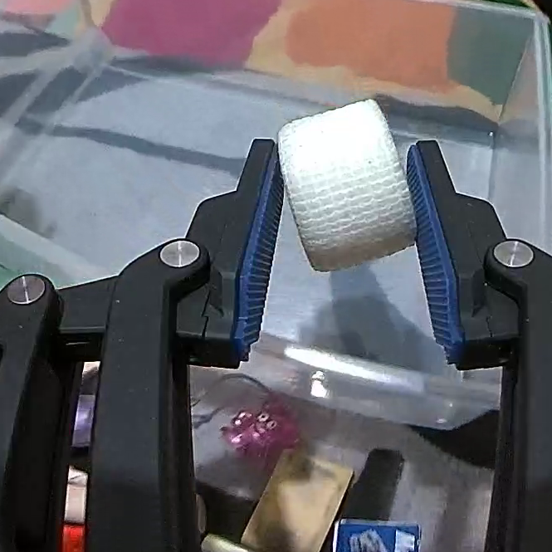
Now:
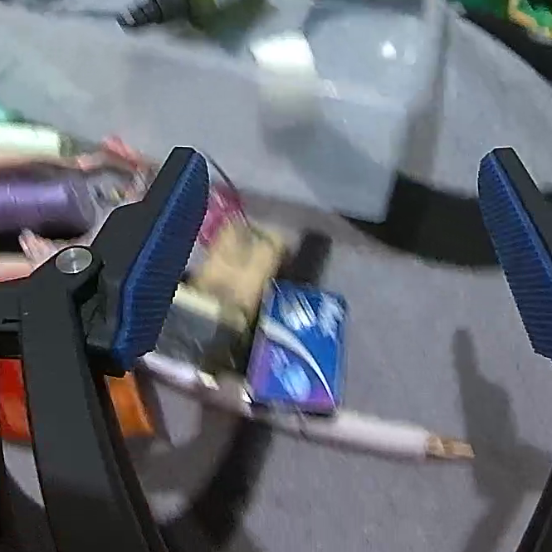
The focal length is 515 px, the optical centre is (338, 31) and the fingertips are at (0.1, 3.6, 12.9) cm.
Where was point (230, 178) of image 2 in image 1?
[279, 385]
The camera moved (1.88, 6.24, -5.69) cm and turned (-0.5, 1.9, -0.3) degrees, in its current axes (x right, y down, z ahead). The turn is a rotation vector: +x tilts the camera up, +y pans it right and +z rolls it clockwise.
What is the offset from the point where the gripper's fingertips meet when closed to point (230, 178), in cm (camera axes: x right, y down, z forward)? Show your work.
Match in image 1: (279, 385)
Lens distortion: too large to triangulate
Depth ≈ 20.2 cm
Right of the camera ≈ -4.4 cm
Down from the camera ≈ 6.0 cm
Offset = (right, down, depth) − fingertips = (-4.4, 6.0, 20.2) − (0.1, 3.6, 12.9) = (-4.5, 2.4, 7.3) cm
Would the fingertips close on that exact spot? no
